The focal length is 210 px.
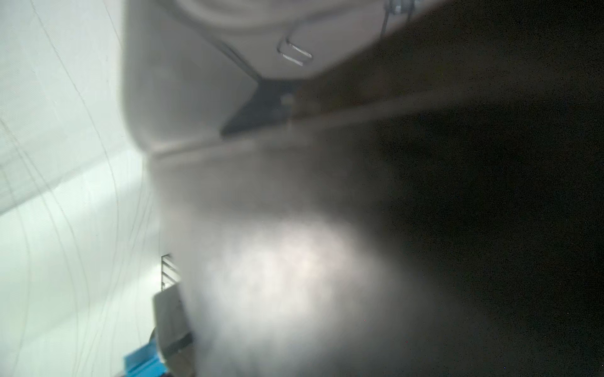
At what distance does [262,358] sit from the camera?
0.289ft

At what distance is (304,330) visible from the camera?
3.11 inches

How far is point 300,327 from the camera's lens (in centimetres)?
8.0

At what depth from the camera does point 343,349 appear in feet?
0.22

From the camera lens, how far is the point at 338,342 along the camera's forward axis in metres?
0.07
